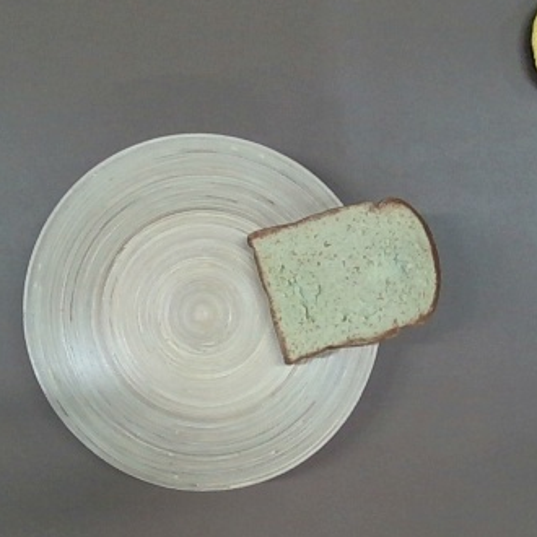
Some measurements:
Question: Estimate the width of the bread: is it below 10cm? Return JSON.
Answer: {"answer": false}

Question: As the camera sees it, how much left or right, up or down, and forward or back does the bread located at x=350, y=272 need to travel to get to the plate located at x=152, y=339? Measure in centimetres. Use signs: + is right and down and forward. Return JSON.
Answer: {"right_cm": -16.8, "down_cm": 5.2, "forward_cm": 6.4}

